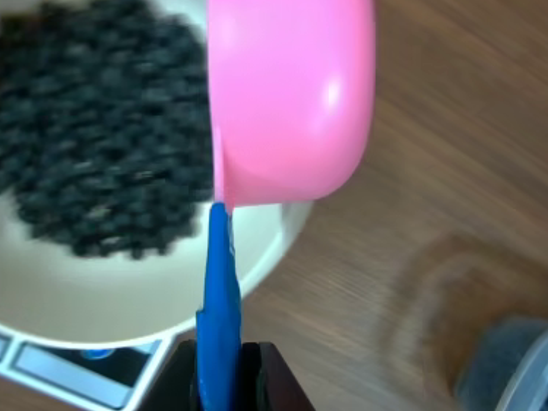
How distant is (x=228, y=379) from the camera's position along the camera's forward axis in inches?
2.88

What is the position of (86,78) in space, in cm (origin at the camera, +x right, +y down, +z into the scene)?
(-8.4, -5.7, 20.3)

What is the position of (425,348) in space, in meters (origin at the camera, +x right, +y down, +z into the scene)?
(0.101, 0.095, 0.329)

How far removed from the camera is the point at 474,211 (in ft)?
1.070

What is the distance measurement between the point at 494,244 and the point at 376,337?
0.101m

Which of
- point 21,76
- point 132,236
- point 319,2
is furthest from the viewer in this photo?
point 132,236

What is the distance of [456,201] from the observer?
322mm

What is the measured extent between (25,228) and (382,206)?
0.209 metres

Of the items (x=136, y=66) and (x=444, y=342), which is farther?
(x=444, y=342)

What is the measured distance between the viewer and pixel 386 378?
325 millimetres

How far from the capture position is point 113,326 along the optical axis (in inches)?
7.28

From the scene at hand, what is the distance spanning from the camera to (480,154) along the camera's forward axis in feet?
1.057

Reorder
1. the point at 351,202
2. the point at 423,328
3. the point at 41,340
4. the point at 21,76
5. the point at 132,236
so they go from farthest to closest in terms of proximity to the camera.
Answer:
the point at 423,328 → the point at 351,202 → the point at 132,236 → the point at 21,76 → the point at 41,340

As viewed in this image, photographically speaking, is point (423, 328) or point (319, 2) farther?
point (423, 328)

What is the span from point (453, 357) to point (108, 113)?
275mm

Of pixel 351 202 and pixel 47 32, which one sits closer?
pixel 47 32

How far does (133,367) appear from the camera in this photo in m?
0.263

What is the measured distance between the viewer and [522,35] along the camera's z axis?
32.0cm

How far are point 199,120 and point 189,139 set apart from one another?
0.010 m

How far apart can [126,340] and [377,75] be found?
21.6 cm

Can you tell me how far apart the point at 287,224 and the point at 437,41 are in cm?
18.8

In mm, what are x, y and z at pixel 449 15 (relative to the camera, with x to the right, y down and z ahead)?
(110, -120, 306)

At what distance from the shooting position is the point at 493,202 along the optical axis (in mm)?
329
